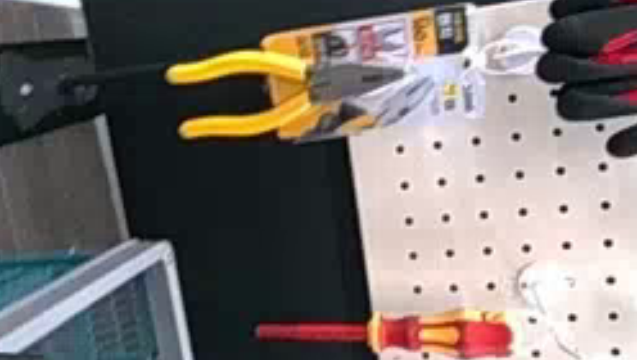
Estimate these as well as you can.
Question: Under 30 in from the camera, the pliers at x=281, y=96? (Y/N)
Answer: Y

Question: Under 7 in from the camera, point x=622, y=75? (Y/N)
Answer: N

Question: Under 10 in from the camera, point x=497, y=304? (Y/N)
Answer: N

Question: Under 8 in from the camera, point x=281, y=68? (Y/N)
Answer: N

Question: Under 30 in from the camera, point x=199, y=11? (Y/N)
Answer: Y

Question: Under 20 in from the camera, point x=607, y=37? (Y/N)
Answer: Y

